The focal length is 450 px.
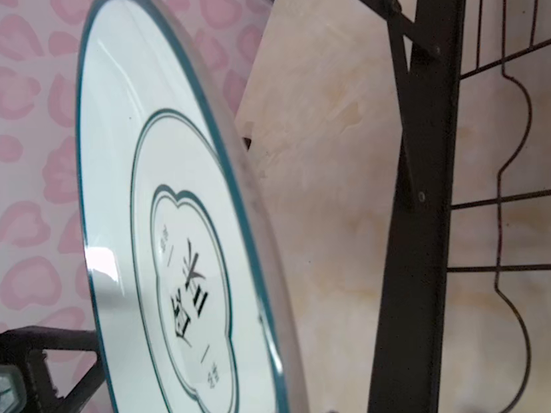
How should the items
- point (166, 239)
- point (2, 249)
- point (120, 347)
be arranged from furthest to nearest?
point (2, 249) > point (120, 347) > point (166, 239)

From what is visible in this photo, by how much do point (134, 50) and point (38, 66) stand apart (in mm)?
559

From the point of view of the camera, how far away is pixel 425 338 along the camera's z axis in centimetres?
24.6

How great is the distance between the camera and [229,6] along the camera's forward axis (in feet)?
2.387

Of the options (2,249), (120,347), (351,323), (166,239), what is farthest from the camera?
(2,249)

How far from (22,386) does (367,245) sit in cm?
25.1

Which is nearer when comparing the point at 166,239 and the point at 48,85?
the point at 166,239

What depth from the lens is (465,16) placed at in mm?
309

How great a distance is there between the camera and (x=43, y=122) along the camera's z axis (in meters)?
0.613

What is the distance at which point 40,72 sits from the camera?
0.604 meters

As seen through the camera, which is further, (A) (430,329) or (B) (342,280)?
(B) (342,280)

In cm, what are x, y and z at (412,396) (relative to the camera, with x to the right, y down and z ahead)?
(7.3, 9.4, 23.7)

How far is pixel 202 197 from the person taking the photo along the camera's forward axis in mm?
129

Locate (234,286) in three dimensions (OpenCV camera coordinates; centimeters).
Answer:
(-1.1, 2.0, 12.3)

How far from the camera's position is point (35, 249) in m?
0.625

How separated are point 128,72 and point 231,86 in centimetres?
61.9

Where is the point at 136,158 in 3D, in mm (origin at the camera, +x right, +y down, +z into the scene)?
(-52, -17, 172)

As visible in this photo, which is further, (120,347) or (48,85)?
(48,85)

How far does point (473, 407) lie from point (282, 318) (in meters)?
0.227

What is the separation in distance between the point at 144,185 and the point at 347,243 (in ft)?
0.792

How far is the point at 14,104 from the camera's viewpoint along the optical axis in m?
0.594

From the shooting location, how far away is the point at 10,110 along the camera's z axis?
1.946 ft

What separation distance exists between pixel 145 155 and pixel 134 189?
27 mm
